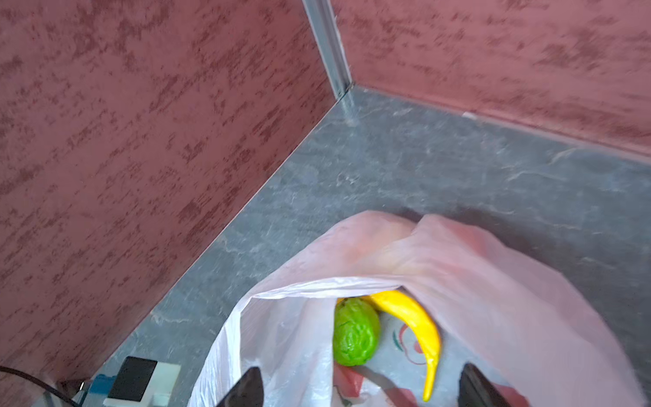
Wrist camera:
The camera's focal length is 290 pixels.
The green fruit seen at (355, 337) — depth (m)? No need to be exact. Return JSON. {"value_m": 0.31}
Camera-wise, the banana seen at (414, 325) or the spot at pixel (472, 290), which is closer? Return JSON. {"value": "spot at pixel (472, 290)"}
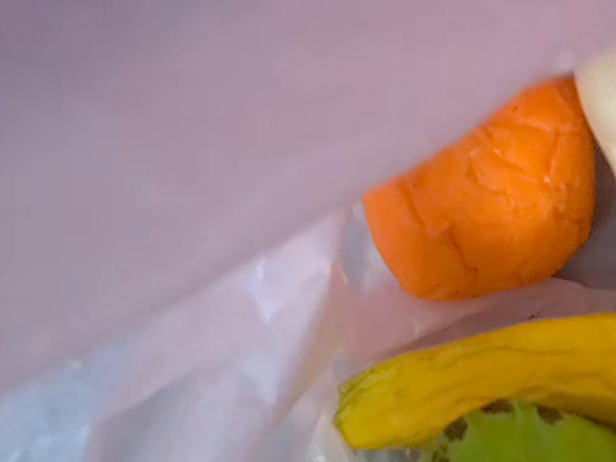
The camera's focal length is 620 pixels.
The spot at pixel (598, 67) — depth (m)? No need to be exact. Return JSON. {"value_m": 0.13}
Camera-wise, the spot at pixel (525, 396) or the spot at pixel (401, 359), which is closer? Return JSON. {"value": "spot at pixel (525, 396)"}
